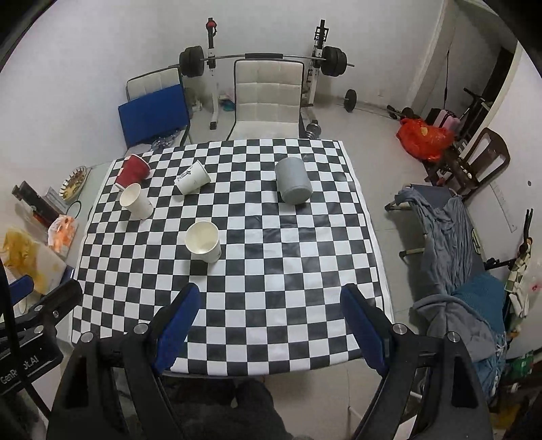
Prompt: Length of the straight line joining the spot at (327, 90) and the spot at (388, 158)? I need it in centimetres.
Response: 136.7 centimetres

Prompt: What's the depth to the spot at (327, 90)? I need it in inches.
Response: 98.9 inches

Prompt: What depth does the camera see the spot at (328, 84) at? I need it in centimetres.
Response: 240.3 centimetres

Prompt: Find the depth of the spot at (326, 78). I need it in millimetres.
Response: 2304 millimetres

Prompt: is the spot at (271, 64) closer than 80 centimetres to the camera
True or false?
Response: false

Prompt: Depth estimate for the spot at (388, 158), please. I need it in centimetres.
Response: 215.4 centimetres

